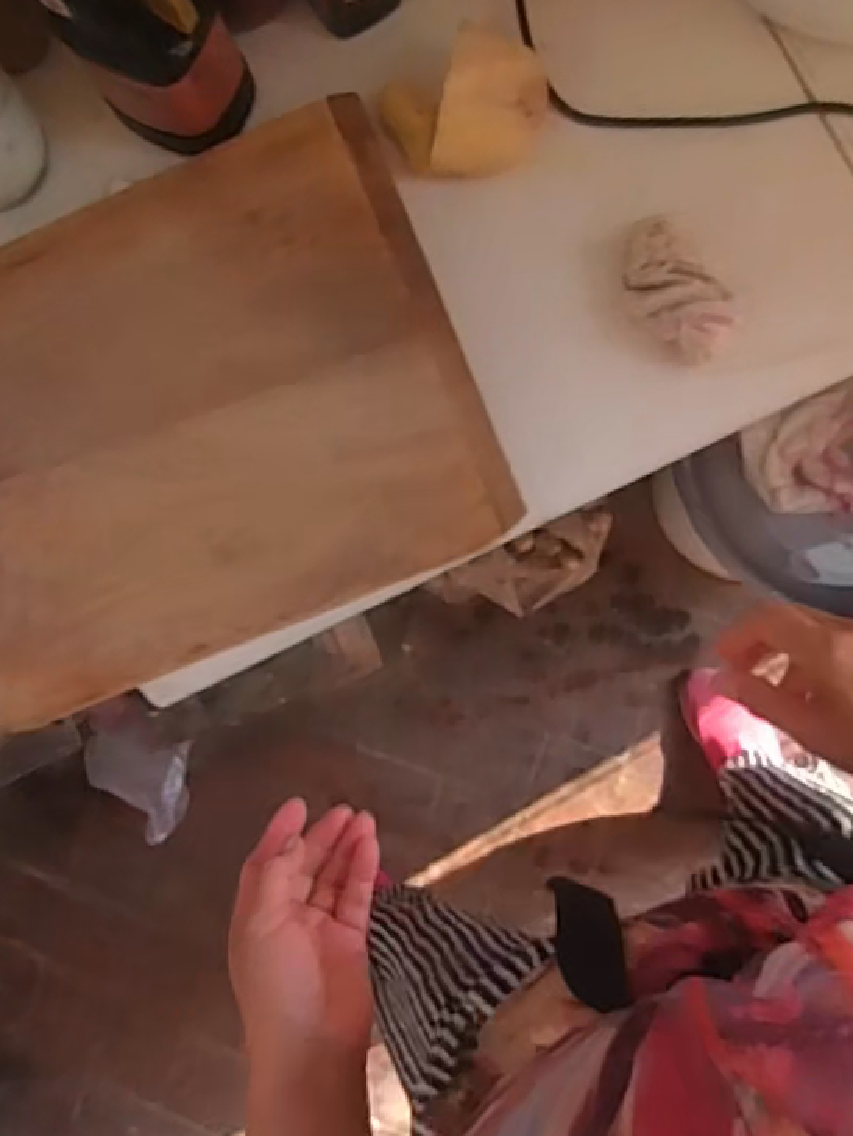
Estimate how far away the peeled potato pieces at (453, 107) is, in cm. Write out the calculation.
Edge pixels: (377, 105), (549, 105)
True span ~ 11.1 cm
Span in the image = 549 - 377 = 172 px
Focal length ~ 900 px
Depth = focal length * true span / span in the image = 900 * 11.1 / 172 = 58.1 cm
